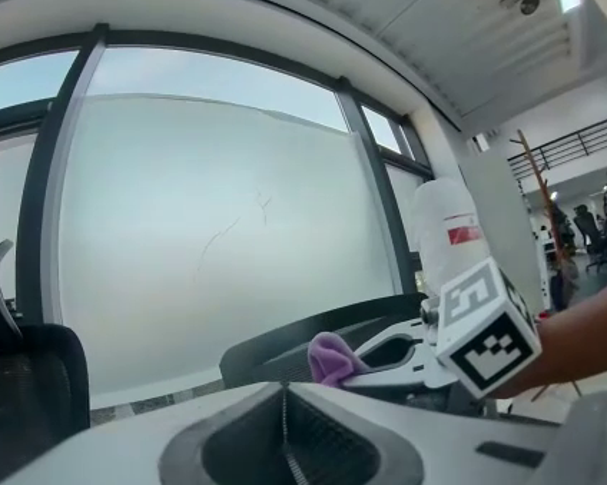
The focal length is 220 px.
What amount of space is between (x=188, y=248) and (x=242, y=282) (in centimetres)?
24.6

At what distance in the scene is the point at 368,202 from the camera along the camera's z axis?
138.2 cm

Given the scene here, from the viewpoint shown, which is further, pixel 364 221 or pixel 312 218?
pixel 364 221

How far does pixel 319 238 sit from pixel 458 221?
60.8cm

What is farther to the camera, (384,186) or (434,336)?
(384,186)

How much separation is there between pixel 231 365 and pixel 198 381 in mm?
550

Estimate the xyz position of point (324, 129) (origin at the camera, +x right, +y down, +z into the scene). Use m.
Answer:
(0.140, -0.724, 1.335)

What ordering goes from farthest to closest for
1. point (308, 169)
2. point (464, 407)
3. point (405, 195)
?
point (405, 195), point (308, 169), point (464, 407)

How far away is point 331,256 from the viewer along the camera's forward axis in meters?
1.090

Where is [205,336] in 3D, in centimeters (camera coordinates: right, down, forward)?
(-34.8, 33.3, 67.0)

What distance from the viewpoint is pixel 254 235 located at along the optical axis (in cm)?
88.7

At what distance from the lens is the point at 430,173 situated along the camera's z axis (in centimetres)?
195.5

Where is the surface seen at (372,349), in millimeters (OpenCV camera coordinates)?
(87, 128, 239)

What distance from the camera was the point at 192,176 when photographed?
80.4cm

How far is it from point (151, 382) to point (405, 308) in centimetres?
80.9

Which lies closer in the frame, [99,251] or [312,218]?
[99,251]

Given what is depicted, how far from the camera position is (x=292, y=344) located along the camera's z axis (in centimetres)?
32.3

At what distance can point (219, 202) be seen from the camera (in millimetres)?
841

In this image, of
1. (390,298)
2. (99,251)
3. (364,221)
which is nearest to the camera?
(390,298)

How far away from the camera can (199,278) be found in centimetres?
71.9

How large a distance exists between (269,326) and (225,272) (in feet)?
0.932

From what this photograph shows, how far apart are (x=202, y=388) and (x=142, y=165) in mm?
886

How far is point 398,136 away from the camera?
2.059 m
